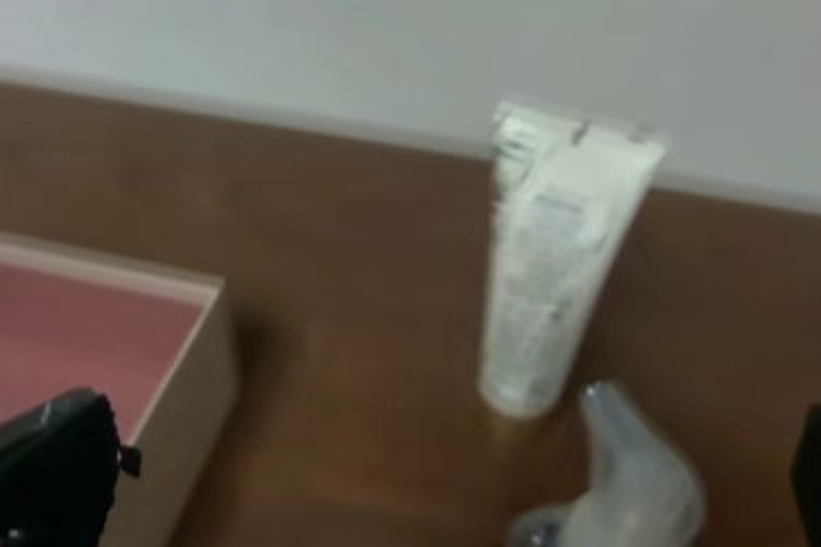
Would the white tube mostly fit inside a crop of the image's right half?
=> yes
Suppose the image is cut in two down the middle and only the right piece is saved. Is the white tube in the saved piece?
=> yes
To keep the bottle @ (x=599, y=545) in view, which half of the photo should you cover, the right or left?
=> left
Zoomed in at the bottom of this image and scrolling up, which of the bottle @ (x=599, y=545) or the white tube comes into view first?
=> the bottle
